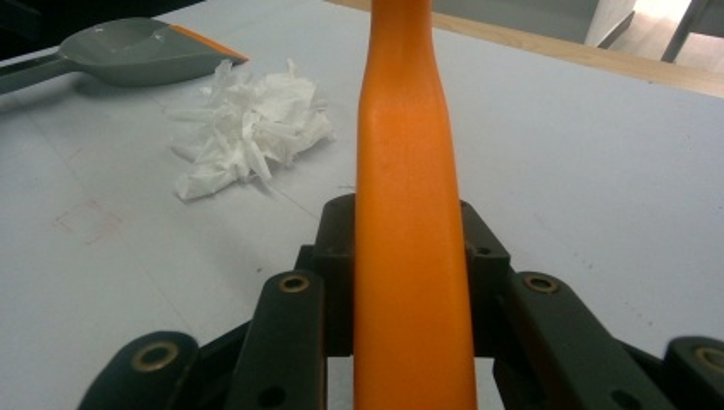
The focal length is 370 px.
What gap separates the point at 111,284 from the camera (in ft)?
0.68

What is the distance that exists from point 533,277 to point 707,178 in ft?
0.84

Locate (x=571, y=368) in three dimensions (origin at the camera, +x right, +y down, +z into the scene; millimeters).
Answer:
(29, 23, 52)

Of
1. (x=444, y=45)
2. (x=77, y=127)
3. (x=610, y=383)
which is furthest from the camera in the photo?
(x=444, y=45)

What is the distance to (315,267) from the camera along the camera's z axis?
79 millimetres

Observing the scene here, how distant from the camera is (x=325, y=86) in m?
0.36

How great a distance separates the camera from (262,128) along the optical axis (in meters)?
0.26

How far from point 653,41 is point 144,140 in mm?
2268

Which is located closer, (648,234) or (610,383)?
(610,383)

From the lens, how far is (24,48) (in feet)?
1.57

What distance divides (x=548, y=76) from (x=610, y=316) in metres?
0.25

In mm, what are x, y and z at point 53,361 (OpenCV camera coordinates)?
(-148, 75, 177)

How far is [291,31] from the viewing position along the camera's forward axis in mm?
461

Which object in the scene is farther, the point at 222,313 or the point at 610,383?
the point at 222,313

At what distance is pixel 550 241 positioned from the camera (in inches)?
8.30

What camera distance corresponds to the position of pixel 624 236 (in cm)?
21.1

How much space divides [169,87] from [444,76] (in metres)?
0.28
